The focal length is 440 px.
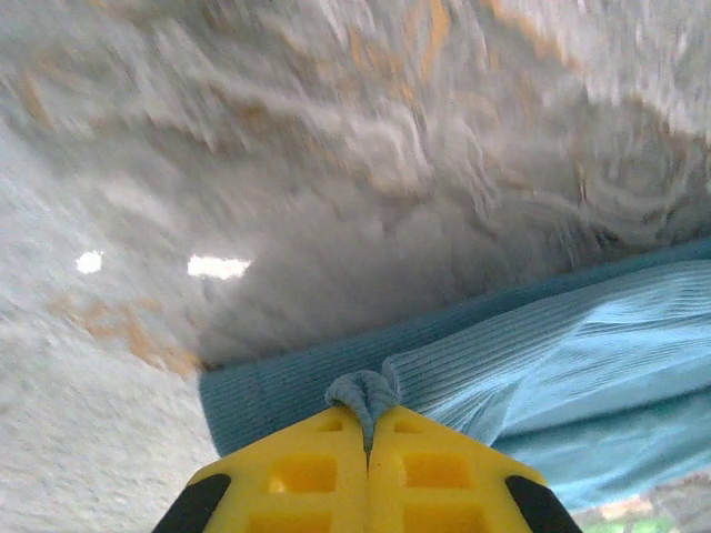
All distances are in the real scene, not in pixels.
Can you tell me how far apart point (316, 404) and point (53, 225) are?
8.9 cm

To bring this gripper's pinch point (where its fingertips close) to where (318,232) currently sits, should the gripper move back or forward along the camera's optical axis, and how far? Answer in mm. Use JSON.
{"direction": "forward", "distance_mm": 33}

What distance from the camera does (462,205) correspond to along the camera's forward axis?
13.5cm

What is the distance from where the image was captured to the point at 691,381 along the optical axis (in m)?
0.22

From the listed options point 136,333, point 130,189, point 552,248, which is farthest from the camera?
point 552,248

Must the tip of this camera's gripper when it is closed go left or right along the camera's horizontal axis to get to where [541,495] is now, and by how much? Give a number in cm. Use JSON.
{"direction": "right", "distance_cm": 2.3}

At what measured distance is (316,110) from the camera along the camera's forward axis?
10.8 cm

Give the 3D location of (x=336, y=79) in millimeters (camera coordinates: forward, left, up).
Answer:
(105, 6, 46)

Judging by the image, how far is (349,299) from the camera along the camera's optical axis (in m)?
0.14

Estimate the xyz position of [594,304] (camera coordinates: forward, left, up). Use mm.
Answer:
(151, -82, -13)

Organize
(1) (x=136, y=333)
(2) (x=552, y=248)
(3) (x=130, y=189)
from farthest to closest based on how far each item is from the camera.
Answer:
(2) (x=552, y=248), (1) (x=136, y=333), (3) (x=130, y=189)

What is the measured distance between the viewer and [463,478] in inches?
2.61

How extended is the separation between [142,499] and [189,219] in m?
0.12

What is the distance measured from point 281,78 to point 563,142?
0.09m

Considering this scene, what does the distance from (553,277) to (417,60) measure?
0.10m

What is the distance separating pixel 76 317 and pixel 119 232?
0.03 m

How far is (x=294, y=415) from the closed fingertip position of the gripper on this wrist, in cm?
5.2

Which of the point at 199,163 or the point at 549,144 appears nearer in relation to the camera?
the point at 199,163

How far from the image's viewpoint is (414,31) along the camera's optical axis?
10.4 centimetres

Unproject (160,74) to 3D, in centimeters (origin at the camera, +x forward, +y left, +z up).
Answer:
(9.5, 4.4, 4.2)

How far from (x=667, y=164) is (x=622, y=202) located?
0.061 feet

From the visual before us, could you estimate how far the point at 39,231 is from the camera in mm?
105

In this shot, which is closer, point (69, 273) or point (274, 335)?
point (69, 273)

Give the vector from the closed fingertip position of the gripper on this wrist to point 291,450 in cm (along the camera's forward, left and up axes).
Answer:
(-2.2, 1.3, 0.5)

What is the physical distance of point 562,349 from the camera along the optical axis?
16.8 cm

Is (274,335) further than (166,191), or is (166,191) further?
(274,335)

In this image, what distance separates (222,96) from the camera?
0.330 ft
